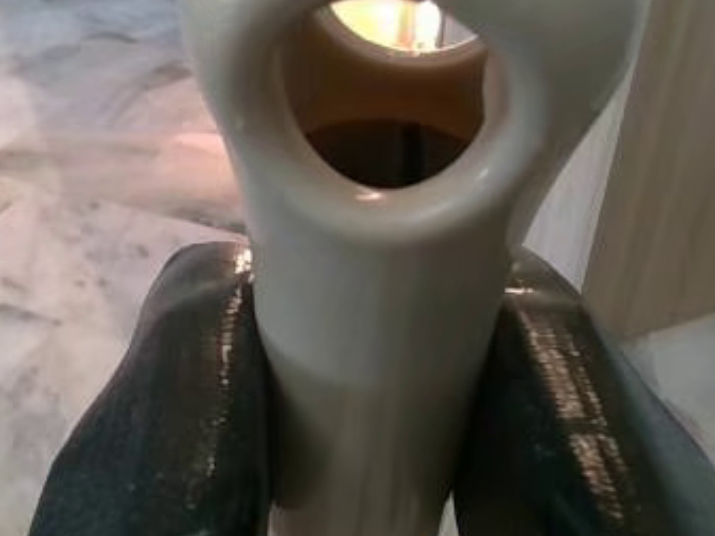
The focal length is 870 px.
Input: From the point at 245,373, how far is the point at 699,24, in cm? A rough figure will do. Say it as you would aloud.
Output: one hundred centimetres
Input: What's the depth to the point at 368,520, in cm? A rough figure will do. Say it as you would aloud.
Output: nine centimetres
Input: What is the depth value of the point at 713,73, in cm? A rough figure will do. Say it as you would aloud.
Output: one hundred one centimetres
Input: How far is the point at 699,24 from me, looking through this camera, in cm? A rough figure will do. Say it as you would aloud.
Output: ninety-five centimetres
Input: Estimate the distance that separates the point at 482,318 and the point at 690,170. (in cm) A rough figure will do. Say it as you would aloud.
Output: one hundred ten centimetres
